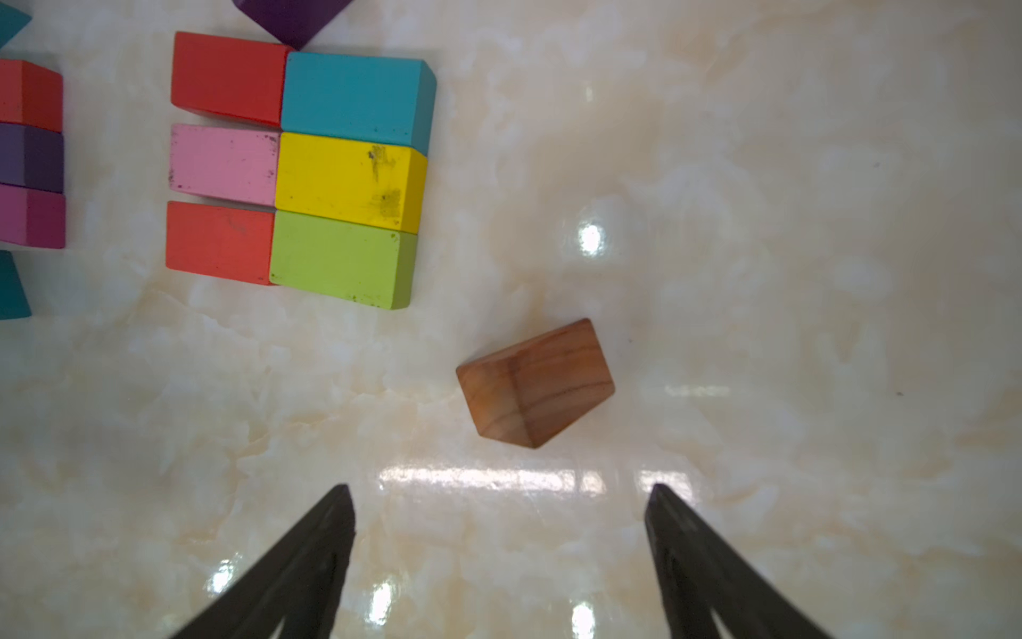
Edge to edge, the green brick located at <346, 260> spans 29 mm.
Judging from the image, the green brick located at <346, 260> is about 62 mm long.
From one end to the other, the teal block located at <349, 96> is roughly 62 mm.
